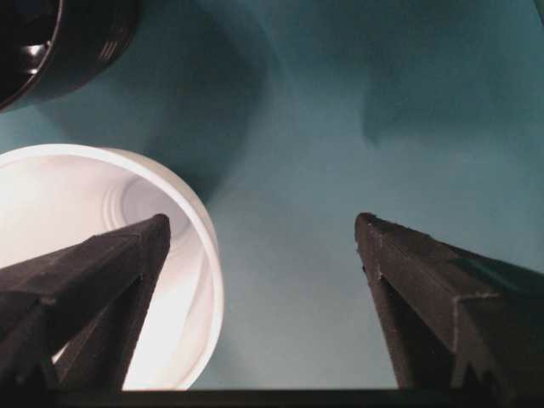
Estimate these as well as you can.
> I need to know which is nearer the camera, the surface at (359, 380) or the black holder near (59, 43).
Should be the black holder near (59, 43).
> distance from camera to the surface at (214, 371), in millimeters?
The camera is 232 mm from the surface at (214, 371).
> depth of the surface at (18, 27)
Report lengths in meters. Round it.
Maybe 0.18 m.
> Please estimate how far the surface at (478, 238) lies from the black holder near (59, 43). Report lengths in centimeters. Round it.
Looks like 16 cm.
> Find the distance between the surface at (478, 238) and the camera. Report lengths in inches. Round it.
Depth: 8 in.
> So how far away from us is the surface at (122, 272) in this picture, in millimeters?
Around 93 mm.
